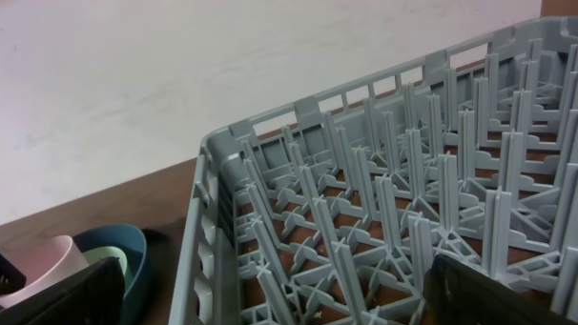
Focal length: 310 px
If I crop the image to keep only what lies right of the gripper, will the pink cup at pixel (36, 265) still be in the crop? no
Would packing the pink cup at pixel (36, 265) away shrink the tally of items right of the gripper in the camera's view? no
